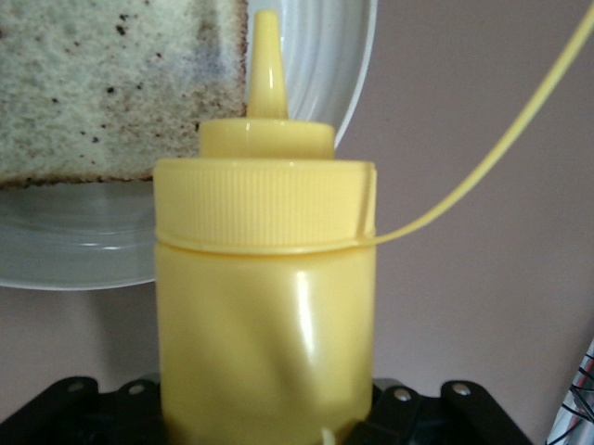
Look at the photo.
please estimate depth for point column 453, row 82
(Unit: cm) 20.3
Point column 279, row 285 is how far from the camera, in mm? 79
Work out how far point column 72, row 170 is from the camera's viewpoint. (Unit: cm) 12.9
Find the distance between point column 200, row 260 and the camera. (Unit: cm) 7.9
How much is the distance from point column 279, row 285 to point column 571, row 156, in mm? 304
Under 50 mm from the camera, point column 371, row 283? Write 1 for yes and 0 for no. 0
